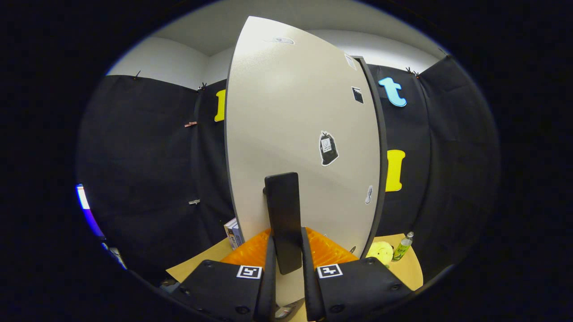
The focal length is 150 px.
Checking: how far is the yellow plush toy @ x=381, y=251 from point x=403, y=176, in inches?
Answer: approx 23.0 in
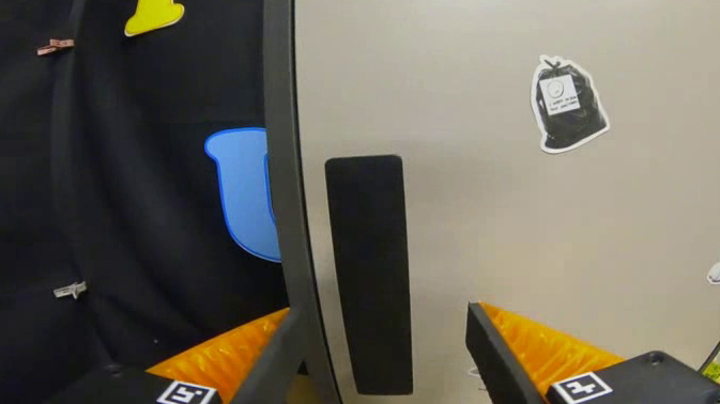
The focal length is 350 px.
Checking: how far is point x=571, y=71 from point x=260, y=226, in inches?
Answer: approx 24.6 in
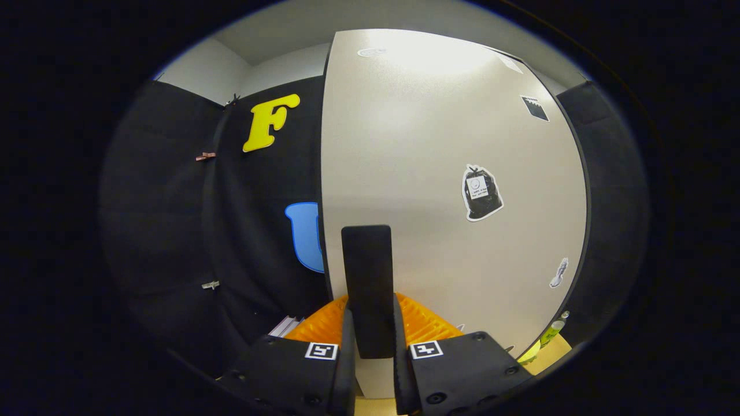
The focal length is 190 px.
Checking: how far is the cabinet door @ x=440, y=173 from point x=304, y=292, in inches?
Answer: approx 26.7 in
